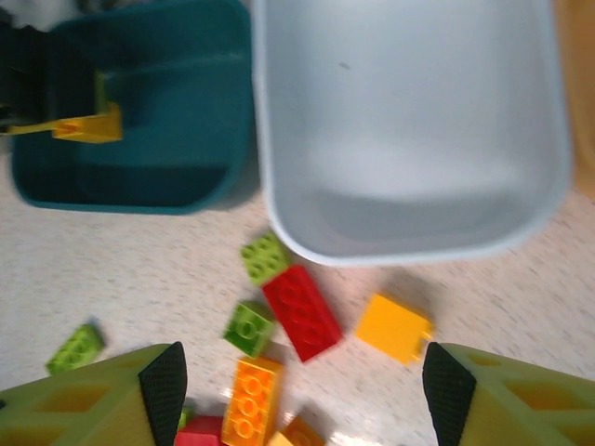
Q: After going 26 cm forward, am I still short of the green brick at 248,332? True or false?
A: False
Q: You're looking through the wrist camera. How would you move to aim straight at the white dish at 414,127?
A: Right 8.1 cm; up 2.1 cm
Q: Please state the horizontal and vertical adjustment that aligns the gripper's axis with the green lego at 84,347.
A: Left 20.8 cm; down 18.4 cm
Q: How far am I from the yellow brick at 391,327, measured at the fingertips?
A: About 14.9 cm
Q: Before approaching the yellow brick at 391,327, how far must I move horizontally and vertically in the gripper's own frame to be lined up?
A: Right 5.6 cm; down 8.5 cm
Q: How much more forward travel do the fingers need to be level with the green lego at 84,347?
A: About 18.8 cm
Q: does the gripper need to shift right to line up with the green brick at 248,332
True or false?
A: False
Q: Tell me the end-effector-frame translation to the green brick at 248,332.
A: Left 4.0 cm; down 12.2 cm; forward 14.4 cm
